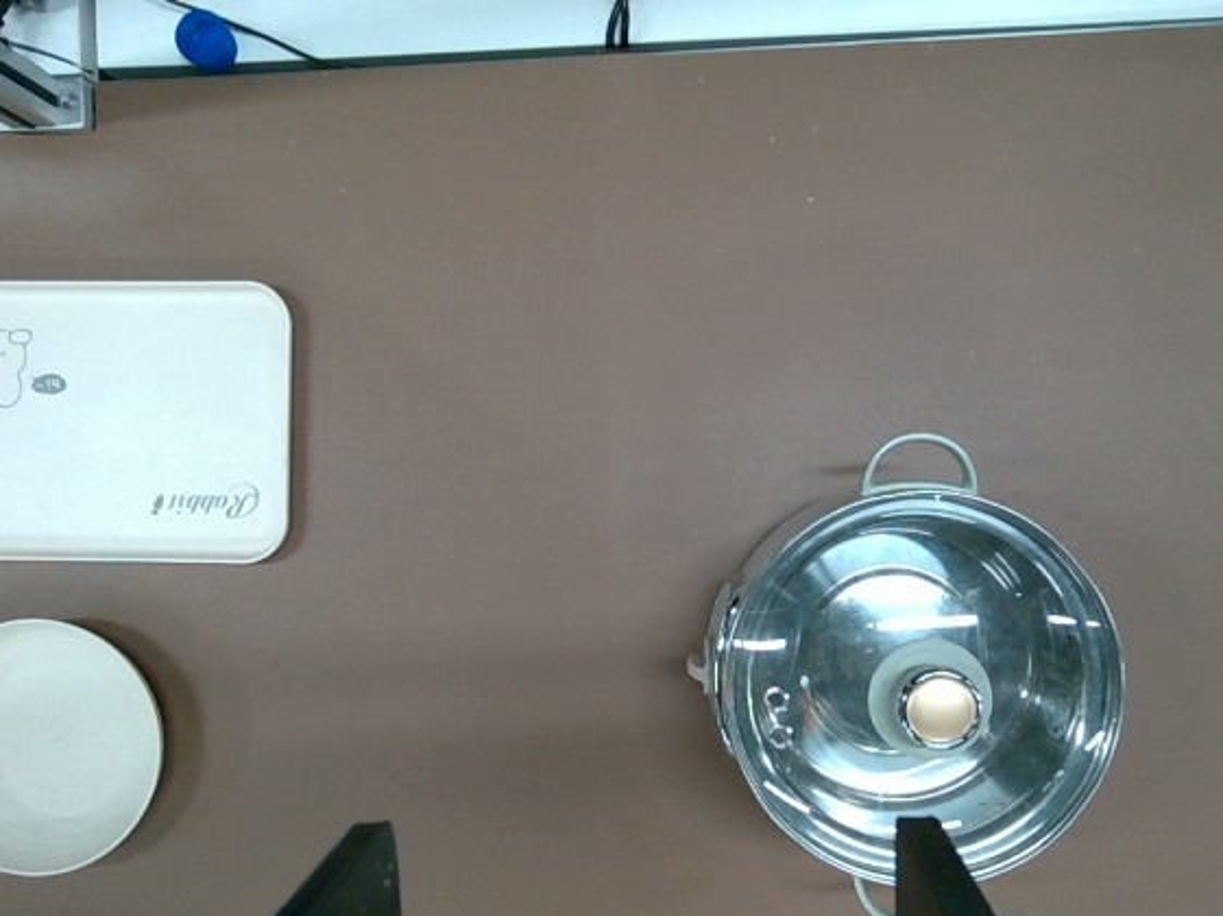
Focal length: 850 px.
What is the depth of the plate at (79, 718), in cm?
65.6
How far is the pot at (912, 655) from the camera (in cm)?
50.7
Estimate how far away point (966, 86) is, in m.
0.636
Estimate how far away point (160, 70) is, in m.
0.667
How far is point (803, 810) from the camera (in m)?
0.524
